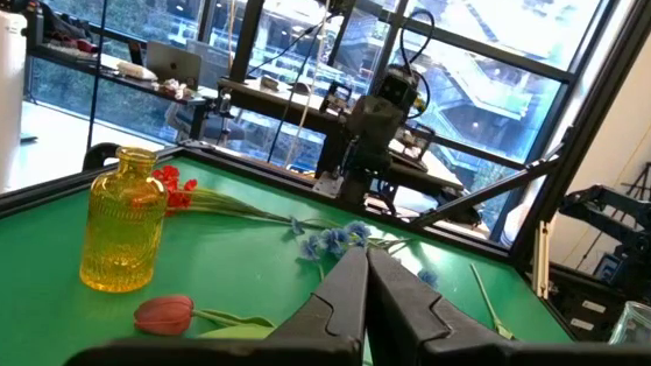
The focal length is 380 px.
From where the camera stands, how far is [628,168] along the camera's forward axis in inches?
131.27

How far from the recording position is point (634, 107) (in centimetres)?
324.6

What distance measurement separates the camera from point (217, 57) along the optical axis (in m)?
2.738

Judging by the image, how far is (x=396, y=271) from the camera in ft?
0.280

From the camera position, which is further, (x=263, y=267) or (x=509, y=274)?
(x=509, y=274)

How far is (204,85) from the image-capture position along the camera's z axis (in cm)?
261.6

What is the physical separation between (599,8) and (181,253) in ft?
13.075

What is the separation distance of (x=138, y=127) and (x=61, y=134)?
2.119ft

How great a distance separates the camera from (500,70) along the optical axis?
337.8 centimetres

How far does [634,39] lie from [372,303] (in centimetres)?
84.2

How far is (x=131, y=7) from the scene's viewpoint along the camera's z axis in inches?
123.32

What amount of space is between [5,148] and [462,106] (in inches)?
131.67

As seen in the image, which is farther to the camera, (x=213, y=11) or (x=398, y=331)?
(x=213, y=11)

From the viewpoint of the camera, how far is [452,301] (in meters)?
0.549

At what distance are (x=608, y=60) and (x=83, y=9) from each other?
3.302 m

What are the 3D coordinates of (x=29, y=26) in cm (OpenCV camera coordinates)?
(-158.3, -83.7, 206.2)

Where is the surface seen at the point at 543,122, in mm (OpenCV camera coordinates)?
(1990, -547, 3420)

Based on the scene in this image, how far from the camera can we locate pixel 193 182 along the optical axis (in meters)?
0.605

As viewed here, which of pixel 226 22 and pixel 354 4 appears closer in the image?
pixel 354 4

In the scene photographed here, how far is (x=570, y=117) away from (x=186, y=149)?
3483 mm

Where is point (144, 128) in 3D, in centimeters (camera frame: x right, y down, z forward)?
(-139.8, -41.8, 295.4)

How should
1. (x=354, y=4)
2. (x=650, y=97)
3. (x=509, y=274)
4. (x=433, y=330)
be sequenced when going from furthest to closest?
(x=650, y=97) > (x=354, y=4) > (x=509, y=274) > (x=433, y=330)

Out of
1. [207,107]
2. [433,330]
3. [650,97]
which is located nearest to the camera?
[433,330]
